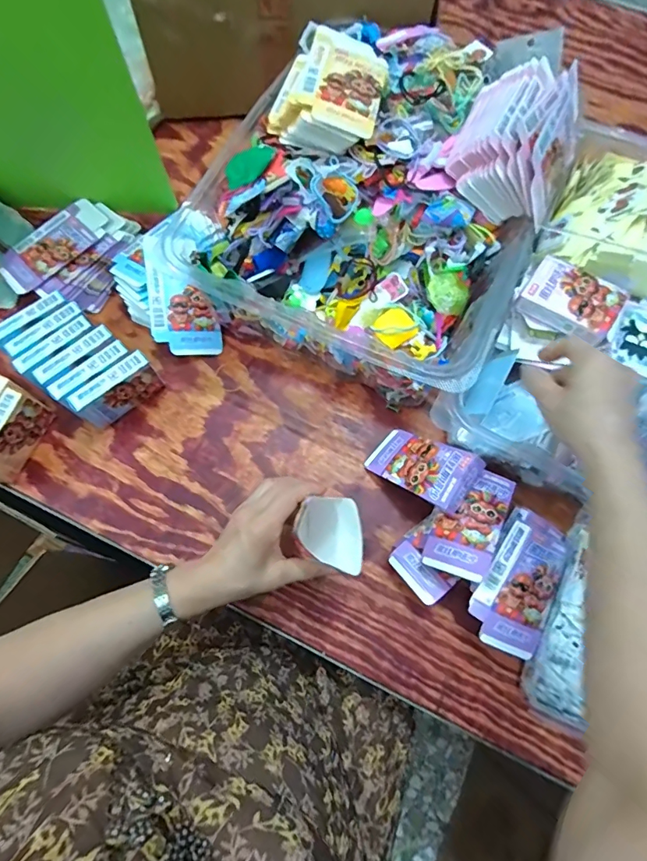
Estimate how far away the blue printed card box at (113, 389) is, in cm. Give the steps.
Edge pixels: (76, 415), (150, 363)
Actual size ≈ 10.5 cm
Size in pixels = √((150 - 76)² + (415 - 363)²) = 90 px
Focal length ≈ 460 px
Depth = focal length · actual size / size in pixels = 460 · 10.5 / 90 = 53.7 cm
